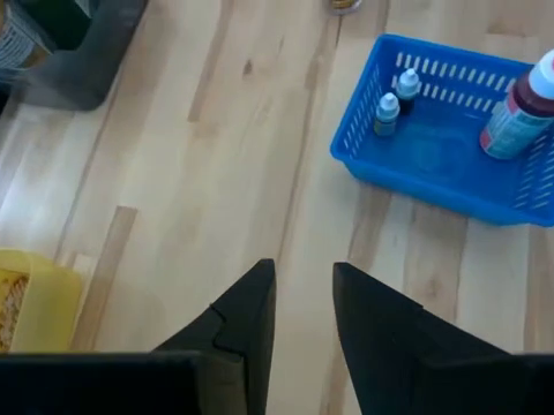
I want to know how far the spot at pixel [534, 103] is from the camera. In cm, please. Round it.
24 cm
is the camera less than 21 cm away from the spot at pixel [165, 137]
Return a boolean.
False
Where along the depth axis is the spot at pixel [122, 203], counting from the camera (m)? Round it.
0.36 m
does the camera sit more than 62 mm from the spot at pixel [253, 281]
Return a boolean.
True
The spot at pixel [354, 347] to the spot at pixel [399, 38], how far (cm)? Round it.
27 cm
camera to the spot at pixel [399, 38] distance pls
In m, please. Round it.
0.29 m
